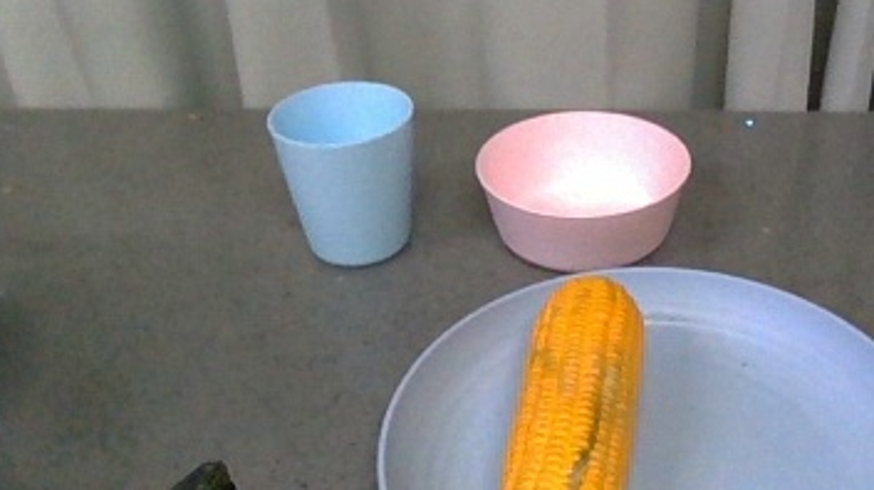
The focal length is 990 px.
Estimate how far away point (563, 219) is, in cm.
51.8
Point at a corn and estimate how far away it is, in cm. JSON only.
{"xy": [573, 431], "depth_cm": 37.0}
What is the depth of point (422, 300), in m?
0.529
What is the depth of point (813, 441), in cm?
42.4
